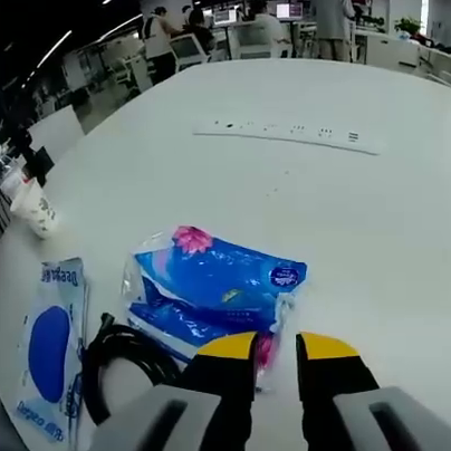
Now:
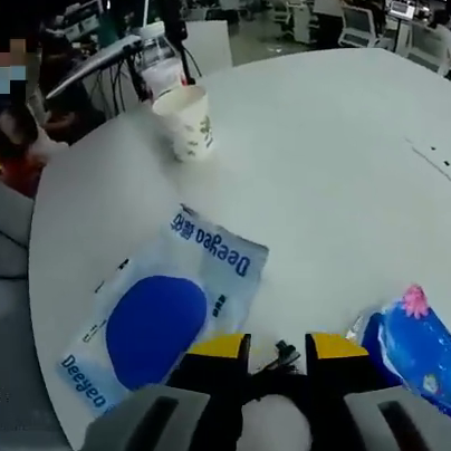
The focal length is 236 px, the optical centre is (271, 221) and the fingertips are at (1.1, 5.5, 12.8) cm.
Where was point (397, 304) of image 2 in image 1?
[174, 248]
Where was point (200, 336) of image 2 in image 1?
[69, 338]
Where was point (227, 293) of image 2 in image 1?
[72, 301]
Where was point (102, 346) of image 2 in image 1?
[31, 383]
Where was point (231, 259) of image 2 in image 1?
[68, 277]
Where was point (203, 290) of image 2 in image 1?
[63, 307]
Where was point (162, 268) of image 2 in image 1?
[42, 308]
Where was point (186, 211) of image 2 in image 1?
[45, 265]
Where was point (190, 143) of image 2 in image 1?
[40, 222]
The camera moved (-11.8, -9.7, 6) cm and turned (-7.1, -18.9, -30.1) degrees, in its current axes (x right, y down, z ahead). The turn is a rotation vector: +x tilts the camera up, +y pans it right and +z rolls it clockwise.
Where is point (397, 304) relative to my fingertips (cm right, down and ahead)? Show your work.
Match in image 1: (174, 248)
Lens distortion: too large to triangulate
Estimated depth ≈ 16.0 cm
Right of the camera ≈ 10.0 cm
Down from the camera ≈ 6.6 cm
Offset = (right, down, depth) − fingertips = (10.0, 6.6, 16.0) − (1.1, 5.5, 12.8) = (8.9, 1.1, 3.2) cm
Would the fingertips close on that exact spot? no
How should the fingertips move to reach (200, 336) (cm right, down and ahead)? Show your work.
Match in image 1: (69, 338)
Lens distortion: too large to triangulate
Estimated depth ≈ 16.0 cm
Right of the camera ≈ -5.5 cm
Down from the camera ≈ 8.9 cm
Offset = (right, down, depth) − fingertips = (-5.5, 8.9, 16.0) − (1.1, 5.5, 12.8) = (-6.6, 3.4, 3.2) cm
Would the fingertips close on that exact spot? no
